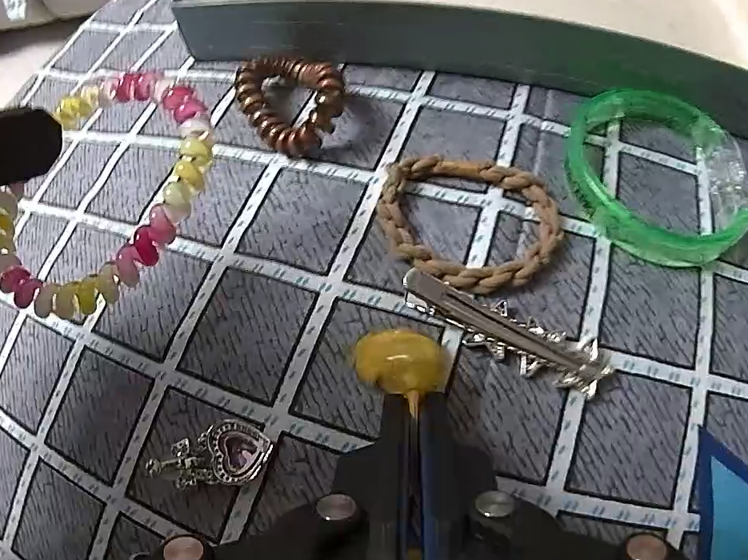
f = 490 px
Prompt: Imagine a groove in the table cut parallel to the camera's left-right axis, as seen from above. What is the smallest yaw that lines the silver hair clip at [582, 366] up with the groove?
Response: 26°.

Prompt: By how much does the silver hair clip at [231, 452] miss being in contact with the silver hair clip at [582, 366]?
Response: 5.6 centimetres.

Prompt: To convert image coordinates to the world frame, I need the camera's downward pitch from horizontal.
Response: 62°.

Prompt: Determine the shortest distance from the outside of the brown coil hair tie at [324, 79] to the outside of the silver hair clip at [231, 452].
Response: 9.1 centimetres.

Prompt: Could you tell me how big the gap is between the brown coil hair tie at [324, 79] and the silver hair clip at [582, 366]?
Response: 5.5 centimetres.

